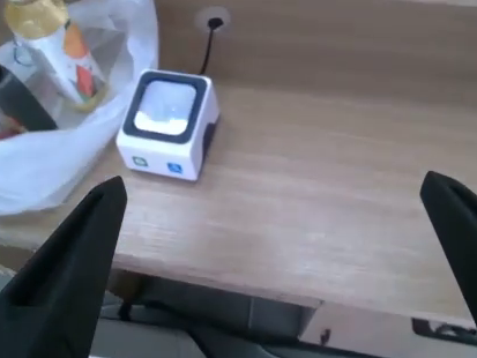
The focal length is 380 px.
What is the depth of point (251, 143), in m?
0.490
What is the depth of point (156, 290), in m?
1.134
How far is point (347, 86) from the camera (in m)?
0.524
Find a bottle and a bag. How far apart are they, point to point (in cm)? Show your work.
Bottle: pixel (42, 27), depth ≈ 41.2 cm
Bag: pixel (16, 173), depth ≈ 40.5 cm
Gap across the image ≈ 16.3 cm
Depth gap = 41.2 − 40.5 = 0.7 cm
Distance = √(gap across the image² + depth gap²) = √(16.3² + 0.7²) = 16.3 cm
